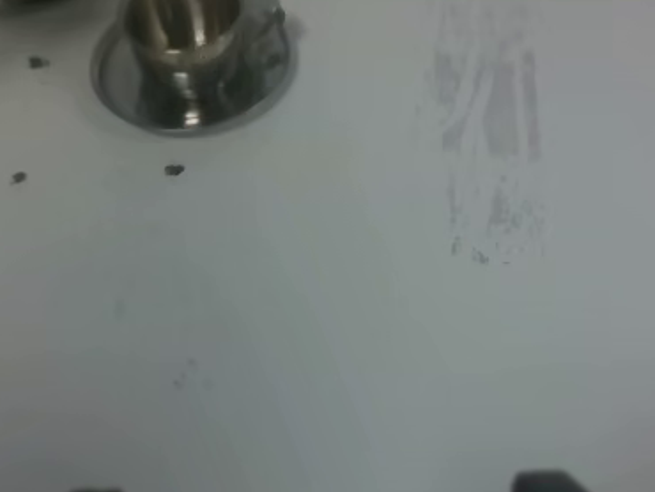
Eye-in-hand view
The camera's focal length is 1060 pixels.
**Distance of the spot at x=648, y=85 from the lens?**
approximately 0.474 meters

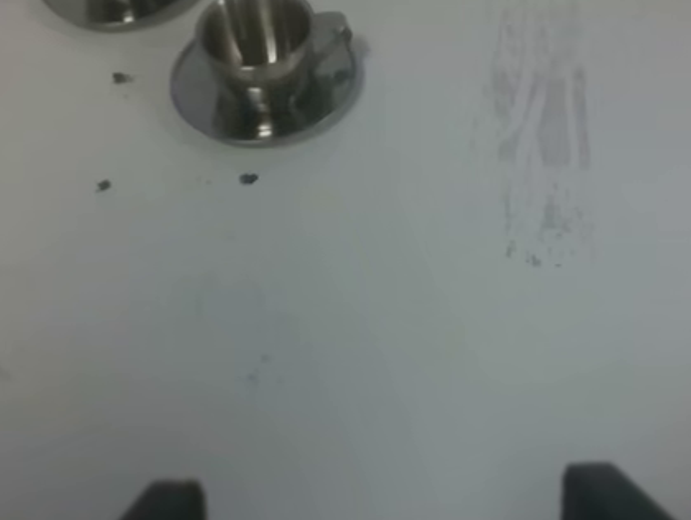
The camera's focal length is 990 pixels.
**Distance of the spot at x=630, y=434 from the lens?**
approximately 0.368 meters

